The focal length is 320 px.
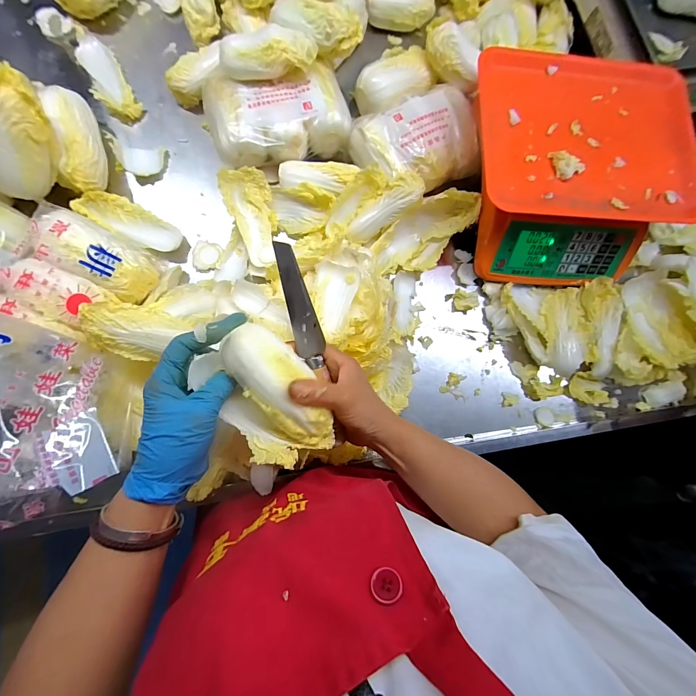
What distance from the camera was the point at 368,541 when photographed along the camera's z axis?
0.21m

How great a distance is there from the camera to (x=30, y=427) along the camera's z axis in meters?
0.28

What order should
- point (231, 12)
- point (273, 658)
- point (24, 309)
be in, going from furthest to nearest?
1. point (231, 12)
2. point (24, 309)
3. point (273, 658)

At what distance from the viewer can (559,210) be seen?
400mm

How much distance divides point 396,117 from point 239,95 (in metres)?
0.21

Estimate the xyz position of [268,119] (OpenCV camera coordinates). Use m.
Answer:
(-0.104, -0.301, 0.424)

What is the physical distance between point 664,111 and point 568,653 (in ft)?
2.06

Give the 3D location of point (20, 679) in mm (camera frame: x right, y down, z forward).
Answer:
(-211, 214, 208)

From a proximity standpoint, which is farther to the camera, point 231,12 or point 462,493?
point 231,12

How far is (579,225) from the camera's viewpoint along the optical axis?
43.2cm

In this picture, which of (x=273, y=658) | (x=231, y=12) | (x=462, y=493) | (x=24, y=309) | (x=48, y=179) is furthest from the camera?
(x=231, y=12)

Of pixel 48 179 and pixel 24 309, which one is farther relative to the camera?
pixel 48 179

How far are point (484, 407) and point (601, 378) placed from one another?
0.18m

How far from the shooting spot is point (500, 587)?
0.20 m

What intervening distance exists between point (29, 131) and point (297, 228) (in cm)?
31.0

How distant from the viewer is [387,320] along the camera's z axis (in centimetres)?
43.1

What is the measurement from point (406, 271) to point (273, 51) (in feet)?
1.06

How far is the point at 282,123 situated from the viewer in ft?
1.40

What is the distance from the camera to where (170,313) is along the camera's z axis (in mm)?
351

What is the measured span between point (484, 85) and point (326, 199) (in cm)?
24.2

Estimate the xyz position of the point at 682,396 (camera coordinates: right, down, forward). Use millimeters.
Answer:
(497, 72, 477)

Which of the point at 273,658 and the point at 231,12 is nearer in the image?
the point at 273,658

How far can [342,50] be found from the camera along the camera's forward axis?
1.423 ft
